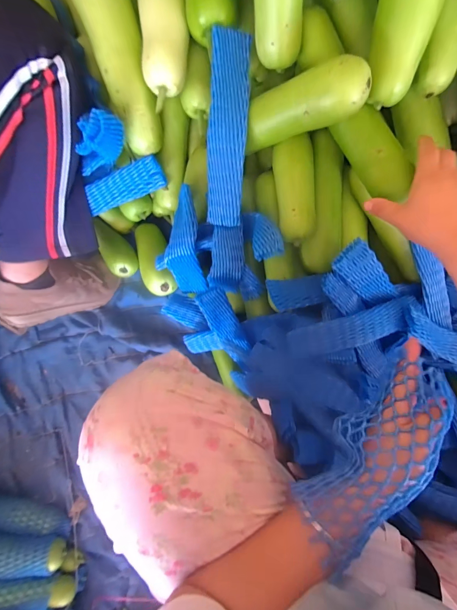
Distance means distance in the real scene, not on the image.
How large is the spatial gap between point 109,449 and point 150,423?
4.0cm

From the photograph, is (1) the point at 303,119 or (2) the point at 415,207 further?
(1) the point at 303,119

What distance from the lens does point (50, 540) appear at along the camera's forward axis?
64.8 cm

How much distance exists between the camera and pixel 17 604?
0.602 metres

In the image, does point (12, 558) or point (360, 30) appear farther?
point (12, 558)

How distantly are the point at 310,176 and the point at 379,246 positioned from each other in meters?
0.172

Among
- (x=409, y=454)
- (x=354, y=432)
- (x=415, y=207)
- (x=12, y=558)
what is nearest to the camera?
(x=409, y=454)

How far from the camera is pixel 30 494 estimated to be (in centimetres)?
70.5

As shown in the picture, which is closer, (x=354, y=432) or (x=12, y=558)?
(x=354, y=432)

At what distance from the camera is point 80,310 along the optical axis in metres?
0.623

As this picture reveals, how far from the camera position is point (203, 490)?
0.269m

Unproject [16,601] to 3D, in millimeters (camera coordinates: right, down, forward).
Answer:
(-430, 604, 603)

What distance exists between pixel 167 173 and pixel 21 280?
31.1 cm

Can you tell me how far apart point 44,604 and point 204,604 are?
2.050ft

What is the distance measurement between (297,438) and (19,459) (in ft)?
2.276

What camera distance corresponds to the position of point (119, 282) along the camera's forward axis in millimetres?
651

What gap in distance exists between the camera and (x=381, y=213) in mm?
347

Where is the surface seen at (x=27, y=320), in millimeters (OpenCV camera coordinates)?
(-378, 30, 566)

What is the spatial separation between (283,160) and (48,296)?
1.569 ft

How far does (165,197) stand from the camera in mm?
526

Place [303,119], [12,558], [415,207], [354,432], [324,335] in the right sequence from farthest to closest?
[12,558]
[324,335]
[303,119]
[415,207]
[354,432]

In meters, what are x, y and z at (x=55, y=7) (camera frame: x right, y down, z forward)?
(-0.282, -0.486, 0.494)

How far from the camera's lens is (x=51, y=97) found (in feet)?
1.326
